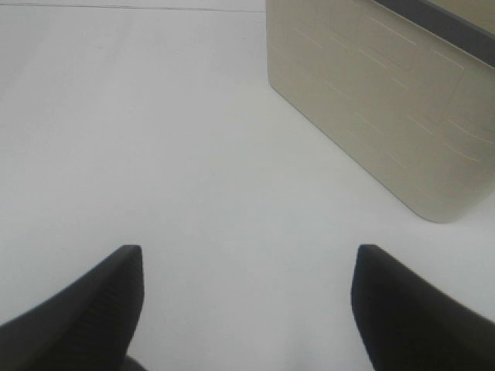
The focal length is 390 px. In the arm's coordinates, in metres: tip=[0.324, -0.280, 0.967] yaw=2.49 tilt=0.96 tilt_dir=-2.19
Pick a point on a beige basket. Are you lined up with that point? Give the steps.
Beige basket: at (403, 98)
Going straight down, the gripper lands: below the picture
Offset right in the picture ≈ 0.138 m
Offset up in the picture ≈ 0.206 m
Picture right, in the arm's axes = (cos(yaw), sin(yaw)) = (cos(2.49), sin(2.49)) = (-0.795, 0.606)
Picture up, in the arm's axes = (-sin(yaw), cos(yaw)) = (-0.606, -0.795)
Move = offset right × picture right + offset up × picture up = 0.138 × (-0.795, 0.606) + 0.206 × (-0.606, -0.795) = (-0.235, -0.080) m
Target = tip + move = (0.324, -0.280) + (-0.235, -0.080) = (0.089, -0.360) m
Distance to move = √((-0.235)² + (-0.080)²) = 0.248 m
Lined up (within 0.02 m)? 0.248 ≥ 0.02, so no
